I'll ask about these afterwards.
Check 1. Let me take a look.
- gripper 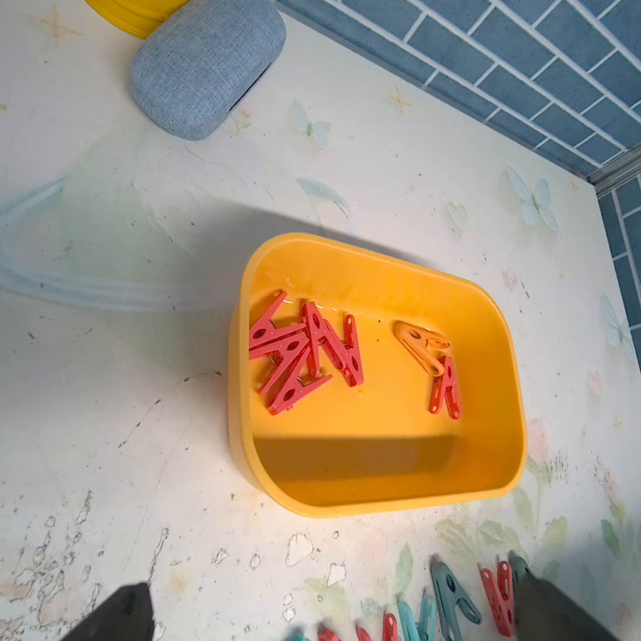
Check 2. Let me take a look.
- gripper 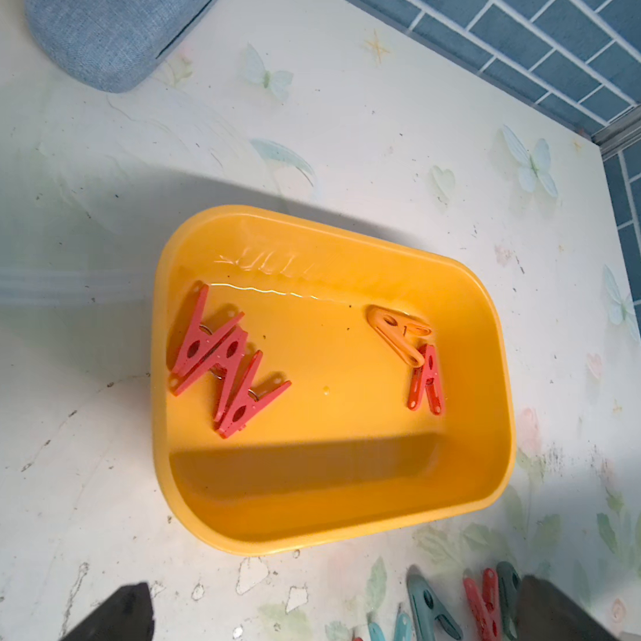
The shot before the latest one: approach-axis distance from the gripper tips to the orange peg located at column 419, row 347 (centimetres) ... 26.4
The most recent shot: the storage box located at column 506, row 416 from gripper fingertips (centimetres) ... 23.3
